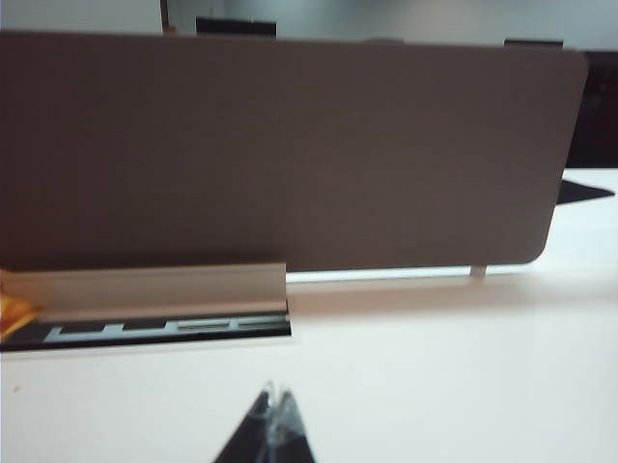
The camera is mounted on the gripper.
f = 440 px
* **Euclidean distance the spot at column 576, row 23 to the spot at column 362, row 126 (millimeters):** 5162
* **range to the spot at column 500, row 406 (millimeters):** 447
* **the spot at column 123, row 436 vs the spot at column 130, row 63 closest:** spot at column 123, row 436
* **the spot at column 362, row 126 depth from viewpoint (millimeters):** 587
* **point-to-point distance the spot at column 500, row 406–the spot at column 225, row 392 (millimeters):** 281
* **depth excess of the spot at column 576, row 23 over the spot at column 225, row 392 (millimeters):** 4085
